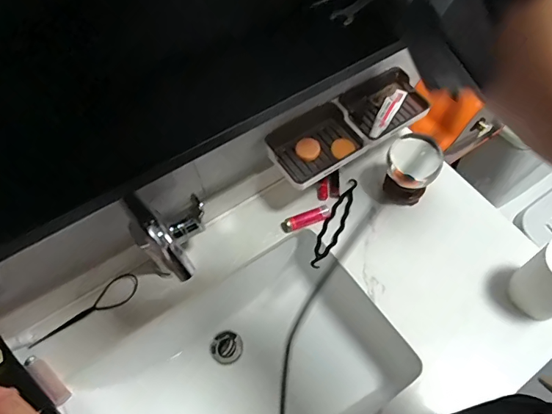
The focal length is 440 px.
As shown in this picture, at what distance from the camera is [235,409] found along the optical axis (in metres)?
0.779

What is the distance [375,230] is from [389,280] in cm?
9.2

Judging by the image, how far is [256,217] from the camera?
74.4 centimetres

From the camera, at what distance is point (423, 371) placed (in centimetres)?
60.9

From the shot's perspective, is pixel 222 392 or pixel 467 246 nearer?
pixel 467 246

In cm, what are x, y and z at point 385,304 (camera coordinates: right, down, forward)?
(16.8, 15.1, 65.7)

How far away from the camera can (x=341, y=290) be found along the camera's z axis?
2.418 ft

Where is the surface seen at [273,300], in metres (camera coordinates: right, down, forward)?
(-0.004, 0.177, 0.821)

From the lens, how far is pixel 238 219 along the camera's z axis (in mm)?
734

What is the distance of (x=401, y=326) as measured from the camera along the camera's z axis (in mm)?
640

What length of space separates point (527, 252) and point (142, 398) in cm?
67.2

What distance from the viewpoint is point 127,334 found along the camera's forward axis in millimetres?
713

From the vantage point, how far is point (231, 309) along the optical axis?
0.803 meters

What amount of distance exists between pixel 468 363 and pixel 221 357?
42.6cm

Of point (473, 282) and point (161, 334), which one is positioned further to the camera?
point (161, 334)

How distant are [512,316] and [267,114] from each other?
0.488 meters

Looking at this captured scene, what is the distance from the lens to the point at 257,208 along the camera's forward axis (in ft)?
2.467

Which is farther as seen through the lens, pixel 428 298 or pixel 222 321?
pixel 222 321

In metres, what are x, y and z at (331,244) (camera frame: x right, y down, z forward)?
(0.089, 0.060, 0.694)

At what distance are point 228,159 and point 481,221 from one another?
436mm

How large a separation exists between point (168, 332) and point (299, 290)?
9.79 inches
